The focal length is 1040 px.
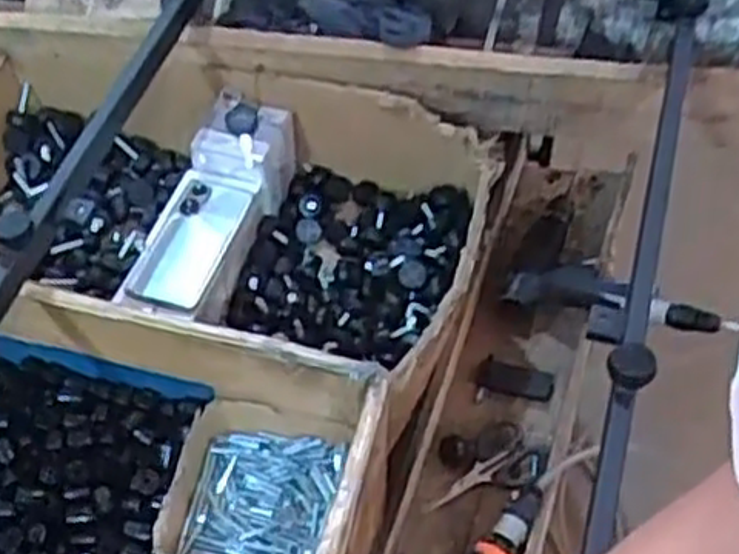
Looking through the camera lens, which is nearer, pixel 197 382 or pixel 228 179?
pixel 197 382

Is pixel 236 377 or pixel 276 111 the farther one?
pixel 276 111

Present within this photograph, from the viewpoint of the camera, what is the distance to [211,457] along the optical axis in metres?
0.896

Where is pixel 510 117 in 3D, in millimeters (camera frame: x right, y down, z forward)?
(144, -163, 1097)

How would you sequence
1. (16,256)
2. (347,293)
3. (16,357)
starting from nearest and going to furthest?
(16,256), (16,357), (347,293)

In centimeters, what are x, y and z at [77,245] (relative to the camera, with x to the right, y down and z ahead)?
(-30.8, -3.4, 108.2)

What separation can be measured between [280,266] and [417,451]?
0.794 feet

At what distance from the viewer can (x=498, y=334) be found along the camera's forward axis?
1077 millimetres

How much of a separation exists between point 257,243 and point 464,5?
316 millimetres

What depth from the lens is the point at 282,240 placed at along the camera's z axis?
1.095 m

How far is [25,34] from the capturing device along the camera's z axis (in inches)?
44.56

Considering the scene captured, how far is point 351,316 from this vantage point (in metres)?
1.026

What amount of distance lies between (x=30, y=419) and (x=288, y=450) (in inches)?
9.37

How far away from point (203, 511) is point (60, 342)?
203 mm

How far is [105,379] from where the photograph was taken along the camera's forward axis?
92.1 centimetres

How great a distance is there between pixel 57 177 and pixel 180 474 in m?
0.474

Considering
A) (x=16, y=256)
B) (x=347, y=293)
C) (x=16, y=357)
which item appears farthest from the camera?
(x=347, y=293)

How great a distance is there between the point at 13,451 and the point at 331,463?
0.281 meters

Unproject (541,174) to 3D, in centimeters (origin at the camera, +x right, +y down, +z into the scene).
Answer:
(20.0, -11.9, 125.0)

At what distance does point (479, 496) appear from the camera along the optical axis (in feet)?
3.172

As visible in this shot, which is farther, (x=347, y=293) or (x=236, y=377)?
(x=347, y=293)

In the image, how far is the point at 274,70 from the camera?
110.7 centimetres

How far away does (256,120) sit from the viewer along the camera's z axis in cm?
111.0
